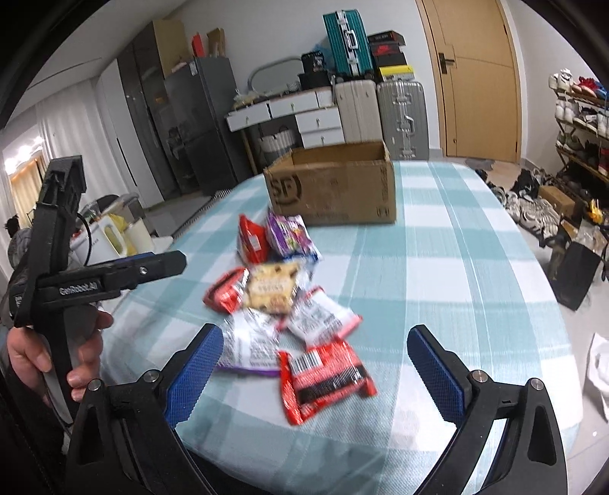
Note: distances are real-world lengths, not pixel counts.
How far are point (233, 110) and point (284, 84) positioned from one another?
539 mm

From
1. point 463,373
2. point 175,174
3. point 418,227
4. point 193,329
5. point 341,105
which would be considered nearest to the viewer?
point 463,373

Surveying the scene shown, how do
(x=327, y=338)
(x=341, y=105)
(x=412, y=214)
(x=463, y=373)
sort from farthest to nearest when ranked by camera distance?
(x=341, y=105), (x=412, y=214), (x=327, y=338), (x=463, y=373)

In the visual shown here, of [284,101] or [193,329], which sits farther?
[284,101]

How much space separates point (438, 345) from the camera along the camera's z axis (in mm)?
82

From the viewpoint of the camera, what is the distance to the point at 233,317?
0.20 m

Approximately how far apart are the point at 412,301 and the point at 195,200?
8.607 feet

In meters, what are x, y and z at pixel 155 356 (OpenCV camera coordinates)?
(-0.210, 0.123, 0.236)

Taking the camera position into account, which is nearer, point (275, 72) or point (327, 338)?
point (327, 338)

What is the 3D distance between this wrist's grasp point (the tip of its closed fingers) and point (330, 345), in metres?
0.06

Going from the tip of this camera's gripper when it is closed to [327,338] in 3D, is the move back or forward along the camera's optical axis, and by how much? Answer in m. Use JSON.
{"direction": "forward", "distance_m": 0.069}

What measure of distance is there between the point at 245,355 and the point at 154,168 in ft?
10.21

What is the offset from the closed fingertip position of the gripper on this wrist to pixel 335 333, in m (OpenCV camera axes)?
(0.017, 0.025, 0.071)

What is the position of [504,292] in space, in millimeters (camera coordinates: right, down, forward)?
(216, 33, 203)

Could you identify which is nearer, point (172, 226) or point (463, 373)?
point (463, 373)

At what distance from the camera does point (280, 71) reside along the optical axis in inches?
63.67

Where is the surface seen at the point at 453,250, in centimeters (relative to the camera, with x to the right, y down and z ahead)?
(18.4, -1.7, 27.4)

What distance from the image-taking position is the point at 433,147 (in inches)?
73.16

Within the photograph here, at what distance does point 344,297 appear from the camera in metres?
0.26

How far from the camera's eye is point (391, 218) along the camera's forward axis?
33.7cm

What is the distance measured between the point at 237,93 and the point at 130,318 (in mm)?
2279

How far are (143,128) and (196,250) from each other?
2776 mm

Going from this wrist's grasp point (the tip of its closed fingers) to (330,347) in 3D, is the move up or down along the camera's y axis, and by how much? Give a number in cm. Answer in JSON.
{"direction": "down", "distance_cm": 2.9}

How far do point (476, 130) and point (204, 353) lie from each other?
2543mm

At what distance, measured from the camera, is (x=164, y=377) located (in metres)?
0.06

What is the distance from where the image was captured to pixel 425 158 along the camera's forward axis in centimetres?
152.7

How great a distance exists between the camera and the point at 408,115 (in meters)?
1.33
